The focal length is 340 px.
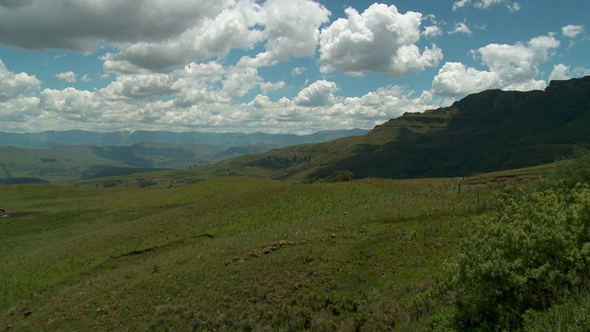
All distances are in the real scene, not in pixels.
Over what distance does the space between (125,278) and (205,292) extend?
9.44 meters

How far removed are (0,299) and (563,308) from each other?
41.9 m

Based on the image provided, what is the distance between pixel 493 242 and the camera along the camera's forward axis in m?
13.4

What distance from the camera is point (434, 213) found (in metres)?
33.5

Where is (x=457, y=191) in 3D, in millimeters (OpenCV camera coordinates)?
(21991, 3426, 45469)

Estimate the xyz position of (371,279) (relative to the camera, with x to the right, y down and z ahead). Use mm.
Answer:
(5228, 7826, 23125)

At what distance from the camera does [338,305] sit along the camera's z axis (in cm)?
2119

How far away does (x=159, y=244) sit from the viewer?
137 ft

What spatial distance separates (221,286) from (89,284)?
14002mm

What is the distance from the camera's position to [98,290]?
2719 cm

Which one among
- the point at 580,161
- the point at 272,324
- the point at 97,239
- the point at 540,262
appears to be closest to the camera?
the point at 540,262

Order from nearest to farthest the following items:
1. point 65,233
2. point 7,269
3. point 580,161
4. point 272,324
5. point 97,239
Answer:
point 272,324
point 580,161
point 7,269
point 97,239
point 65,233

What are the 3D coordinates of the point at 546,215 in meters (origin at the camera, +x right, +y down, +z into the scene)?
(10.06, 1.98, 13.48)

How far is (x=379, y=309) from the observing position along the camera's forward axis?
64.7 ft

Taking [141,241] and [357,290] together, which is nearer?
[357,290]

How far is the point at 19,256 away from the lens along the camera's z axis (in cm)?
4462

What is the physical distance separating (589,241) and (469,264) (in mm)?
4406

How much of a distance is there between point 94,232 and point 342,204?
1523 inches

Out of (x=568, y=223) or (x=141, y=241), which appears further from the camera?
(x=141, y=241)

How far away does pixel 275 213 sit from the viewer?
159 feet

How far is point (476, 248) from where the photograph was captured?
46.6ft

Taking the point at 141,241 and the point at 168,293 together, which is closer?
the point at 168,293

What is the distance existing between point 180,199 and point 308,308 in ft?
203
